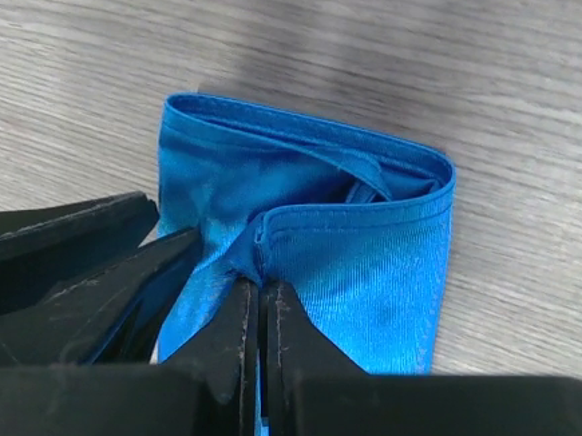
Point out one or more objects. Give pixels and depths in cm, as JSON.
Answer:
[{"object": "napkin", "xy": [368, 272], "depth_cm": 14.2}]

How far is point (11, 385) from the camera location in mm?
33

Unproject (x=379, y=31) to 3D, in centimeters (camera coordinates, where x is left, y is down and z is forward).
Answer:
(-2.4, -5.0, 14.2)

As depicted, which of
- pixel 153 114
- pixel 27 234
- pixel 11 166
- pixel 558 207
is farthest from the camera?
pixel 11 166

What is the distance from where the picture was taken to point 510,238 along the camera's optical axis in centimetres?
15.2

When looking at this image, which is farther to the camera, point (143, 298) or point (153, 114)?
point (153, 114)

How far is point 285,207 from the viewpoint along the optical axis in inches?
5.35

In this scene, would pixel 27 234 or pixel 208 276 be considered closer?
pixel 27 234

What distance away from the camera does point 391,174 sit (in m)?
0.147

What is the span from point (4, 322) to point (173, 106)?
0.083 meters

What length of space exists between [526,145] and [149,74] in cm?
11.4

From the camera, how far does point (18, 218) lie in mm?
123

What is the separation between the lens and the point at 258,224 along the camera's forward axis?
13.9 cm

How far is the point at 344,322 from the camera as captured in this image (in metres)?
0.148

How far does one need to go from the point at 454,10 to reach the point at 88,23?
111 millimetres

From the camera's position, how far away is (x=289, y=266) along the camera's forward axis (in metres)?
0.140

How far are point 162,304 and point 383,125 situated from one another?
7.9 cm

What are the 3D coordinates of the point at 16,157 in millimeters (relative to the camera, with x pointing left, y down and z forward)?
(104, -23, 195)
